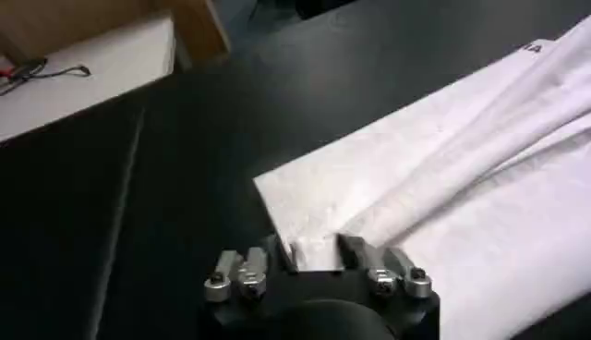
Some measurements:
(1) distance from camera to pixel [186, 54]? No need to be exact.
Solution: about 113 cm
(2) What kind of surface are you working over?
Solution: It is a flat black tabletop.
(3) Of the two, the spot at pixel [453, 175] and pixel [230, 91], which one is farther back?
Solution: pixel [230, 91]
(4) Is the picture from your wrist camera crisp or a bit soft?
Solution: A bit soft and grainy
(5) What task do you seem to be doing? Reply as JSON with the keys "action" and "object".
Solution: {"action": "gripping or handling, possibly to fold or unfold", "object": "white cloth-like sheet"}
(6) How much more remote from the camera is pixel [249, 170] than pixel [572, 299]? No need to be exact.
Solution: about 17 cm
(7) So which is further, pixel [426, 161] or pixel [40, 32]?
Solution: pixel [40, 32]
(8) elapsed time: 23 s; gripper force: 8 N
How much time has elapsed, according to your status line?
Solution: 23 s
